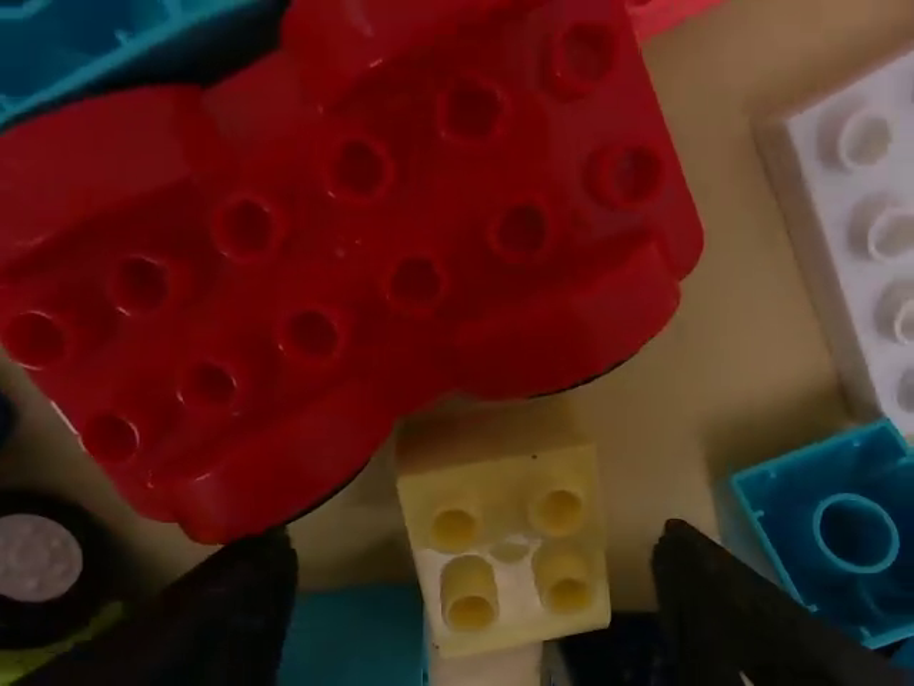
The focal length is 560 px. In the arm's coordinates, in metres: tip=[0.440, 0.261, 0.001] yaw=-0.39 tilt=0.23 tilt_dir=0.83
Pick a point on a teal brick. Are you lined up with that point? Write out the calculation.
Teal brick: at (841, 528)
Spot straight below the gripper: (472, 550)
Gap right in the picture ≈ 0.070 m
Gap up in the picture ≈ -0.002 m
Picture right, in the arm's axes = (cos(yaw), sin(yaw)) = (cos(-0.39), sin(-0.39)) = (0.925, -0.380)
Picture up, in the arm's axes = (-sin(yaw), cos(yaw)) = (0.380, 0.925)
Move = gap right × picture right + gap up × picture up = 0.070 × (0.925, -0.380) + (-0.002) × (0.380, 0.925) = (0.064, -0.028) m
Target = tip + move = (0.440, 0.261) + (0.064, -0.028) = (0.504, 0.233) m
Length of the move = √(0.064² + (-0.028)²) = 0.070 m
Lined up (within 0.02 m)? 0.070 ≥ 0.02, so no
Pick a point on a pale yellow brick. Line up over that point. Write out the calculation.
Pale yellow brick: at (509, 538)
Spot straight below the gripper: (472, 550)
Gap right in the picture ≈ 0.006 m
Gap up in the picture ≈ 0.004 m
Picture right, in the arm's axes = (cos(yaw), sin(yaw)) = (cos(-0.39), sin(-0.39)) = (0.925, -0.380)
Picture up, in the arm's axes = (-sin(yaw), cos(yaw)) = (0.380, 0.925)
Move = gap right × picture right + gap up × picture up = 0.006 × (0.925, -0.380) + 0.004 × (0.380, 0.925) = (0.007, 0.001) m
Target = tip + move = (0.440, 0.261) + (0.007, 0.001) = (0.447, 0.262) m
Length of the move = √(0.007² + 0.001²) = 0.007 m
Lined up before moving (within 0.02 m)? 0.007 < 0.02, so yes
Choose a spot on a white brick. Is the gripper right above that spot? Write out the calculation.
White brick: at (857, 216)
Spot straight below the gripper: (472, 550)
Gap right in the picture ≈ 0.067 m
Gap up in the picture ≈ 0.055 m
Picture right, in the arm's axes = (cos(yaw), sin(yaw)) = (cos(-0.39), sin(-0.39)) = (0.925, -0.380)
Picture up, in the arm's axes = (-sin(yaw), cos(yaw)) = (0.380, 0.925)
Move = gap right × picture right + gap up × picture up = 0.067 × (0.925, -0.380) + 0.055 × (0.380, 0.925) = (0.083, 0.025) m
Target = tip + move = (0.440, 0.261) + (0.083, 0.025) = (0.523, 0.286) m
Length of the move = √(0.083² + 0.025²) = 0.087 m
Lined up (within 0.02 m)? 0.087 ≥ 0.02, so no
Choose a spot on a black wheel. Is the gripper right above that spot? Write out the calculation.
Black wheel: at (44, 562)
Spot straight below the gripper: (472, 550)
Gap right in the picture ≈ -0.073 m
Gap up in the picture ≈ -0.001 m
Picture right, in the arm's axes = (cos(yaw), sin(yaw)) = (cos(-0.39), sin(-0.39)) = (0.925, -0.380)
Picture up, in the arm's axes = (-sin(yaw), cos(yaw)) = (0.380, 0.925)
Move = gap right × picture right + gap up × picture up = -0.073 × (0.925, -0.380) + (-0.001) × (0.380, 0.925) = (-0.068, 0.027) m
Target = tip + move = (0.440, 0.261) + (-0.068, 0.027) = (0.372, 0.288) m
Length of the move = √((-0.068)² + 0.027²) = 0.073 m
Lined up (within 0.02 m)? 0.073 ≥ 0.02, so no
